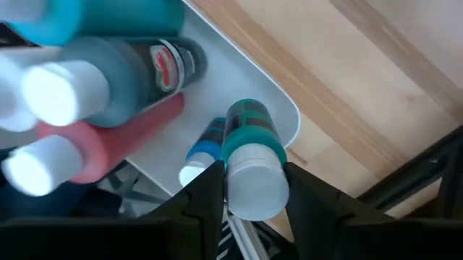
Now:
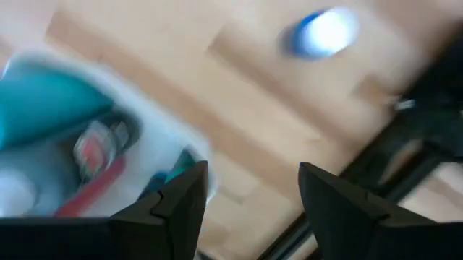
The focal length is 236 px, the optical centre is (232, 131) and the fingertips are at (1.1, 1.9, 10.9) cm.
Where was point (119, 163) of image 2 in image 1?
[179, 100]
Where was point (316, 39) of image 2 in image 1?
out of view
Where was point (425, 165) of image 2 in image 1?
out of view
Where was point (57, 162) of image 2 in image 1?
[133, 60]
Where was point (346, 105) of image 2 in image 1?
out of view
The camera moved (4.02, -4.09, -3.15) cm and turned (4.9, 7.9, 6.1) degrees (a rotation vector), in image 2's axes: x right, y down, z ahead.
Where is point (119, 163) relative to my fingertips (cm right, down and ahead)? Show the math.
Match in image 1: (179, 100)
Lens distortion: small
With the camera's turn undone = (179, 100) rotated by (-4.9, -7.9, -6.1) degrees = (142, 127)
Shift in y = 127 - 163 = -36 px
Pixels from centre = 127 - 131 = -4 px
Depth = (focal length * move down - pixels from centre * move ahead) / shift = (236 * (-4.09) - (-4) * (-3.15)) / (-36) = (-965.24 - 12.6) / (-36) = -977.84 / (-36) = 27.2 cm
Right of the camera = (x - centre x) * depth / focal length = (119 - 232) * 27.2 / 236 = -13.0 cm
Down from the camera = (y - centre y) * depth / focal length = (163 - 131) * 27.2 / 236 = 3.7 cm
From the fingertips = (right, down, depth) - fingertips = (-13.0, 3.7, 27.2) - (1.1, 1.9, 10.9) = (-14.1, 1.8, 16.3) cm
Would the fingertips close on that exact spot? no
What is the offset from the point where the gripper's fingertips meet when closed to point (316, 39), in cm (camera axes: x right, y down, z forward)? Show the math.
Match in image 1: out of view, so can't triangulate
Depth by eye: about 15.5 cm
Right of the camera = (x - centre x) * depth / focal length = (316 - 232) * 15.5 / 236 = 5.5 cm
Down from the camera = (y - centre y) * depth / focal length = (39 - 131) * 15.5 / 236 = -6.0 cm
From the fingertips = (right, down, depth) - fingertips = (5.5, -6.0, 15.5) - (1.1, 1.9, 10.9) = (4.4, -7.9, 4.6) cm
Would the fingertips close on that exact spot? no
